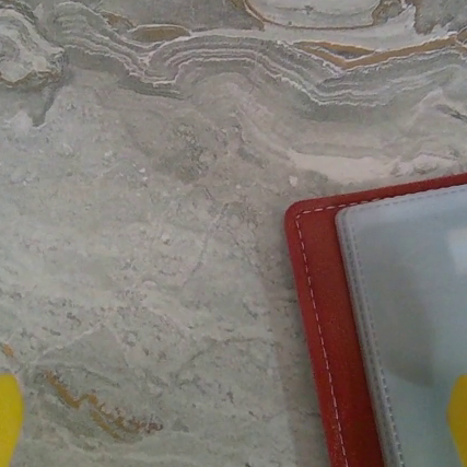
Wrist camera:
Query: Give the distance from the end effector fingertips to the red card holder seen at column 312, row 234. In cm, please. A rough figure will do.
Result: 5 cm
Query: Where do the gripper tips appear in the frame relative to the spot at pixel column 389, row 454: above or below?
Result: above
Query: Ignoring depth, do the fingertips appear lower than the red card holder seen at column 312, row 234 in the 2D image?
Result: yes
